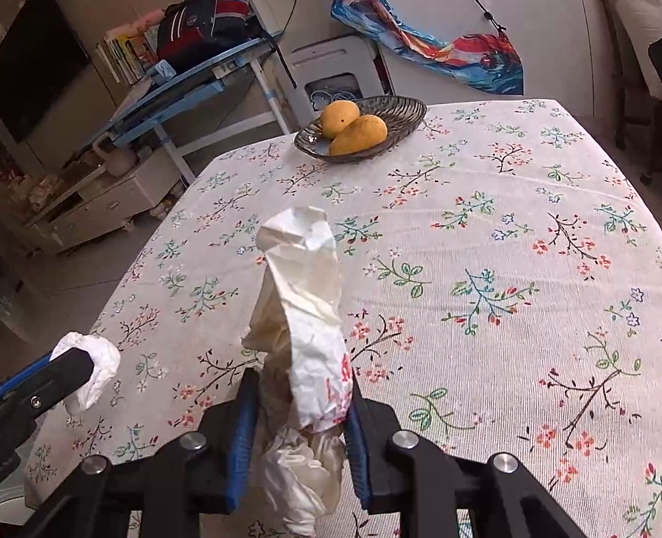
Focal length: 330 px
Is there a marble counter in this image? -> no
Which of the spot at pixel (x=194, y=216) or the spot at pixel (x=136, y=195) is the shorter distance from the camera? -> the spot at pixel (x=194, y=216)
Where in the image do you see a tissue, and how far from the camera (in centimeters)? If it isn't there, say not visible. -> (x=105, y=358), 13.5 centimeters
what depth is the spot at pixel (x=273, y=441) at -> 9.0 centimeters
